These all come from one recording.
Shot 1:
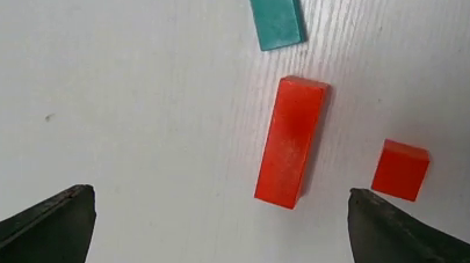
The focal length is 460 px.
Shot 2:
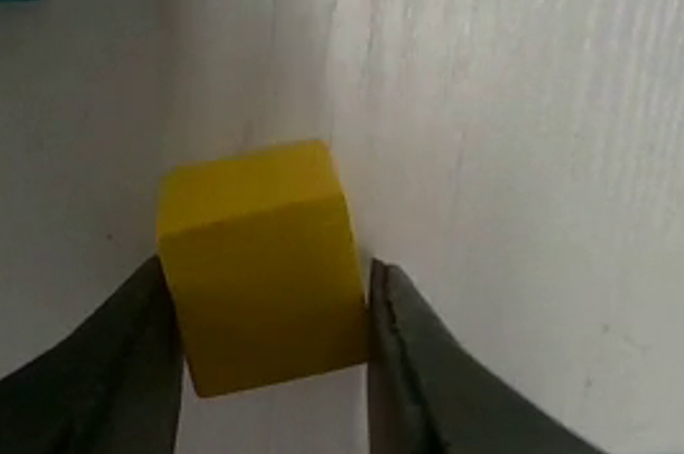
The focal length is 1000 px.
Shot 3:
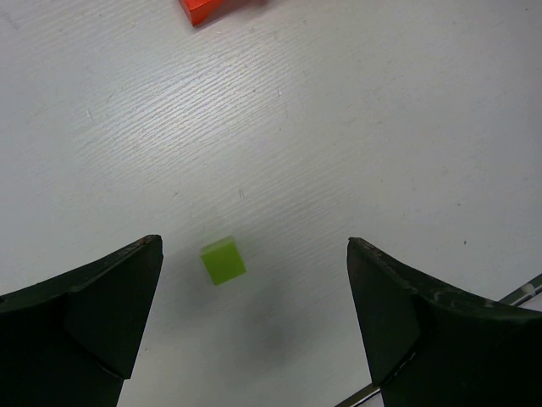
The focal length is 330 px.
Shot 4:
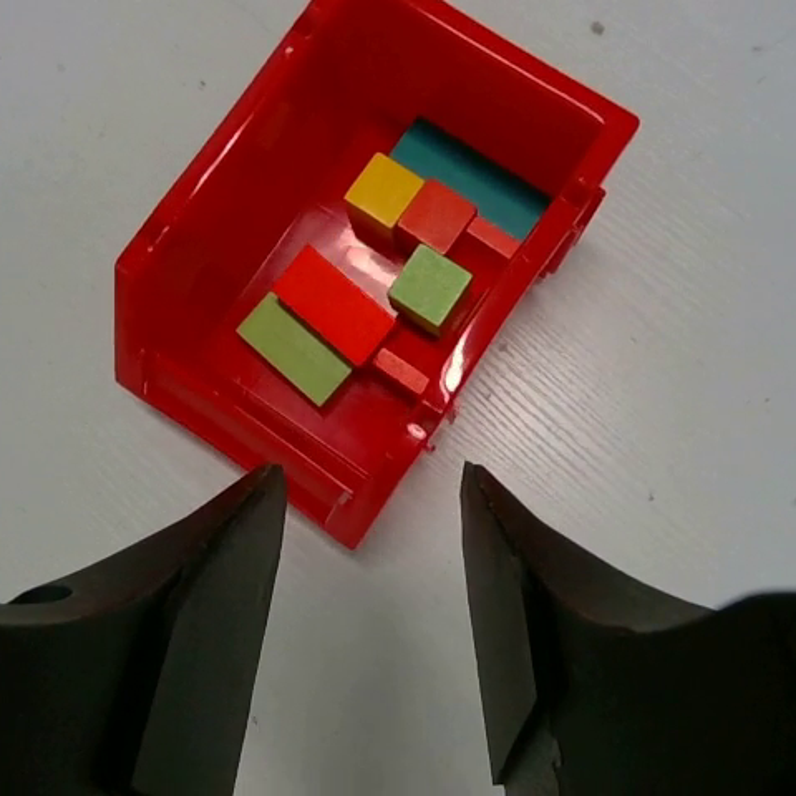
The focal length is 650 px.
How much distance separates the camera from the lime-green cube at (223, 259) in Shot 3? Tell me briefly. Estimated at 25 cm.
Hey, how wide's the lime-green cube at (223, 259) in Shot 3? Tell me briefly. Maybe 3 cm.
